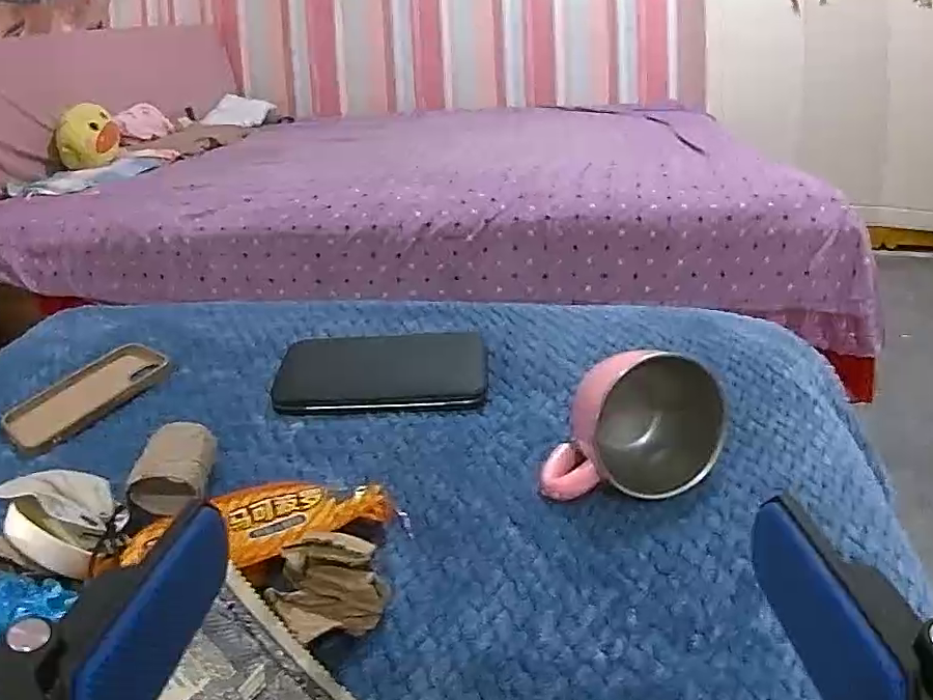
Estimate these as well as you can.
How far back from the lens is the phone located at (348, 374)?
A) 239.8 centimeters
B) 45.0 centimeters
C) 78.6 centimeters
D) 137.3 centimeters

B) 45.0 centimeters

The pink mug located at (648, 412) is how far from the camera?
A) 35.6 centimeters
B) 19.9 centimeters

A) 35.6 centimeters

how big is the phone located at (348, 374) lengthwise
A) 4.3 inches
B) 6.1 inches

B) 6.1 inches

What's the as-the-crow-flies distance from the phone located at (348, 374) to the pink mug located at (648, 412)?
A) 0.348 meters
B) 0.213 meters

B) 0.213 meters

